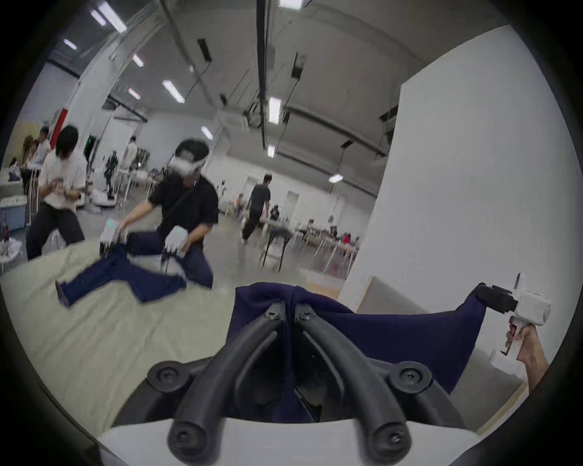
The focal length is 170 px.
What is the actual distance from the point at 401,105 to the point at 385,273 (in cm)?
183.4

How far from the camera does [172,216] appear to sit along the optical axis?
3.368ft

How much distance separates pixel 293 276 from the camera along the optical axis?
10.161 ft

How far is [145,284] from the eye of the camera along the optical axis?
25.43 inches

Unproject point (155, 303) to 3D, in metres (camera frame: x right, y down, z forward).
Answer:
(-0.622, 0.317, 0.580)

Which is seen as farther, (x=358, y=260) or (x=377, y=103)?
(x=377, y=103)

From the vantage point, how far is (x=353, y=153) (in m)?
8.397

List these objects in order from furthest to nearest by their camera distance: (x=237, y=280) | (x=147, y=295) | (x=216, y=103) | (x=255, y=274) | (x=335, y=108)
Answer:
(x=216, y=103) > (x=335, y=108) > (x=255, y=274) > (x=237, y=280) > (x=147, y=295)

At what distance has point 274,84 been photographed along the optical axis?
4.665 metres

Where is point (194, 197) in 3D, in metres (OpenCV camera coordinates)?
(-0.665, -0.243, 1.040)

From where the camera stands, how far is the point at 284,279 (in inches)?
111.45

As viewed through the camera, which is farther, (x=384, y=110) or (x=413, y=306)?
(x=384, y=110)

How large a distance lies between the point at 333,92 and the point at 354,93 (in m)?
0.730

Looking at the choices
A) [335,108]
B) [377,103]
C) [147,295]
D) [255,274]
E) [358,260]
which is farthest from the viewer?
[335,108]

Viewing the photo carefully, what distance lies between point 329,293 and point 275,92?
6.930 meters

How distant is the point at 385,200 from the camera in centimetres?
136.0

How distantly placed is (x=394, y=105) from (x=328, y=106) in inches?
95.15

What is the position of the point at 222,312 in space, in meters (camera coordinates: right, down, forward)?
(-0.351, 0.399, 0.767)

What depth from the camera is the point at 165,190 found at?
100.6 centimetres

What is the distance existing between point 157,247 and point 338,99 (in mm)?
6434

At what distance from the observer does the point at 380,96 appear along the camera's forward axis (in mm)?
3652

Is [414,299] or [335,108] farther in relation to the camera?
[335,108]

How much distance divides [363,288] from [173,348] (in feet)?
4.357
